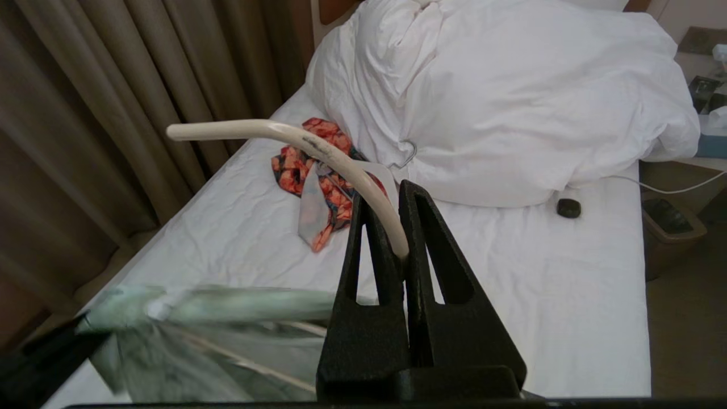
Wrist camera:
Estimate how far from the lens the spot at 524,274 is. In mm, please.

868mm

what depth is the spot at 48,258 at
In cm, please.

148.2cm

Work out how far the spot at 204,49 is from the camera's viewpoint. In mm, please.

1683mm

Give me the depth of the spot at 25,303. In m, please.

1.436m

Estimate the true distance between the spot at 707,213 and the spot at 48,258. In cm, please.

268.7cm

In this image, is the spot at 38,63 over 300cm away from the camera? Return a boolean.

false

